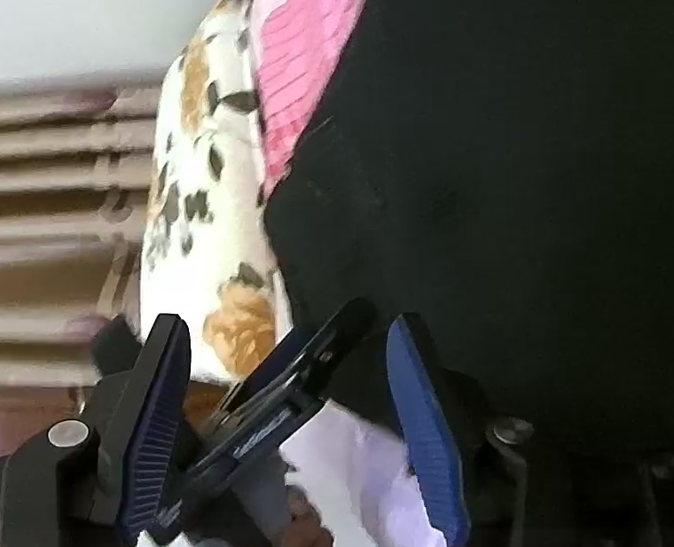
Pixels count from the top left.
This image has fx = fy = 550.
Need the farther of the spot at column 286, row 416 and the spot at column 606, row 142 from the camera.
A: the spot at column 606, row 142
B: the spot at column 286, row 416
B
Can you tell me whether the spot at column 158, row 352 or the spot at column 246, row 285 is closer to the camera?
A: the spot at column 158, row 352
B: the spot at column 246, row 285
A
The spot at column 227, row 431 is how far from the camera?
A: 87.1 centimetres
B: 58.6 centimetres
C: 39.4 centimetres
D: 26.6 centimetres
D
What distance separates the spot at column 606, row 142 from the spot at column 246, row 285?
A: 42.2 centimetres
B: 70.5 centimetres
B
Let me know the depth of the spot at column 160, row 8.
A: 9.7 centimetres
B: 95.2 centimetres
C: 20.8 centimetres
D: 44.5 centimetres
B
